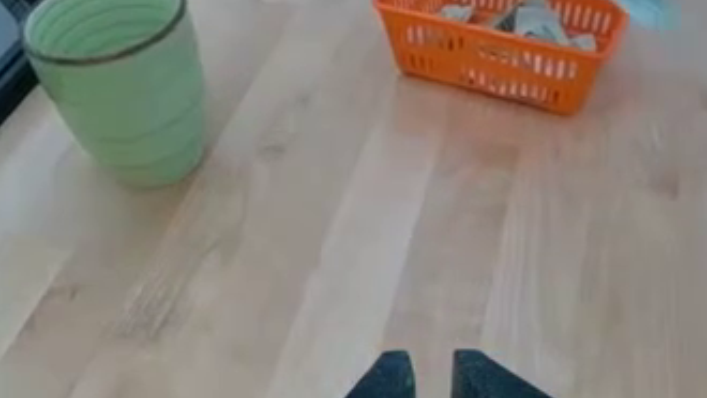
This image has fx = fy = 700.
Order point (76, 3) and point (22, 138) by distance to the camera: which is closest? Answer in a sentence.
Measured from the camera, the closer of point (76, 3) and point (22, 138) is point (76, 3).
Assess if point (648, 369) is at a larger distance from the camera than point (427, 234). (Y/N)
N
Find the depth of point (485, 35). A rough figure will do. Answer in a sentence.
The camera is separated from point (485, 35) by 416 millimeters.
Need depth of point (95, 174) from the camera. A rough figure will do. Answer in a sentence.
In camera coordinates, point (95, 174) has a depth of 439 millimeters.
